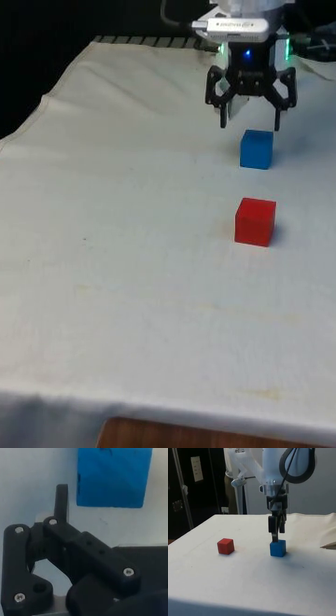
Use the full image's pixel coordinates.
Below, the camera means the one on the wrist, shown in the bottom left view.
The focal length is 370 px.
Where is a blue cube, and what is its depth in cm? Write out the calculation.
Location: (112, 459)
Endpoints: (77, 459), (150, 462)
Span in pixels = sqrt((150 - 77)**2 + (462 - 459)**2) = 73 px
Actual span ~ 4.8 cm
Distance = focal length * actual span / span in pixels = 370 * 4.8 / 73 = 24.3 cm
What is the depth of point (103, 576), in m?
0.142
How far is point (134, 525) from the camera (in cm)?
35.1
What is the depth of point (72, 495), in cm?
32.8
